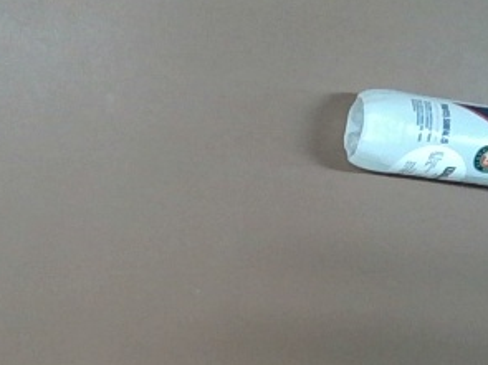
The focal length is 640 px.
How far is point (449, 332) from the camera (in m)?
0.669
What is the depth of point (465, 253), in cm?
65.7
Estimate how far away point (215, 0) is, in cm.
61.8
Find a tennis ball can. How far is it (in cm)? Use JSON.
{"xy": [470, 146], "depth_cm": 56.8}
